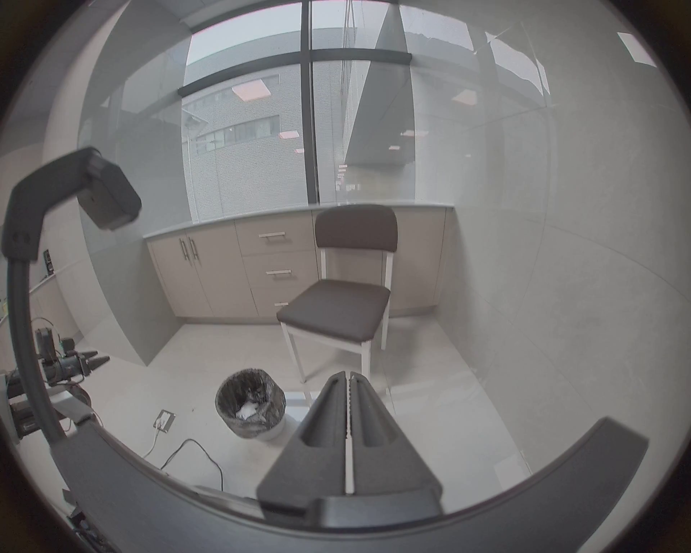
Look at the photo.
point column 329, row 150 observed depth: 47.9 inches
point column 478, row 314 depth value: 31.6 inches
viewer distance to point column 414, row 392: 30.6 inches
lens-to-point column 184, row 261 distance: 39.4 inches
point column 209, row 413 z-depth: 25.5 inches
distance from camera to point column 407, row 247: 41.2 inches
